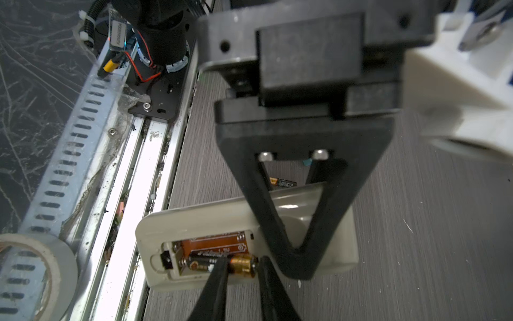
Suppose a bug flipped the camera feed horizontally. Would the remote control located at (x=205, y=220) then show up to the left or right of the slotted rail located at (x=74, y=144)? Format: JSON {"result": "left"}
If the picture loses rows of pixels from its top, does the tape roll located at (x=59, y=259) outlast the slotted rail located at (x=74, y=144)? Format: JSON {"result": "yes"}
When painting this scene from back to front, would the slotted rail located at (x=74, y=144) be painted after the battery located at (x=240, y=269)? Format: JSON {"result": "no"}
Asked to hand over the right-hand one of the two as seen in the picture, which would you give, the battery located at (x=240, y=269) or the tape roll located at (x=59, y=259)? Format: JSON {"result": "the battery"}
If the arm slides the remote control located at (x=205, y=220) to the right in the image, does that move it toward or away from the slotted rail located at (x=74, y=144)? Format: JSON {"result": "away from"}
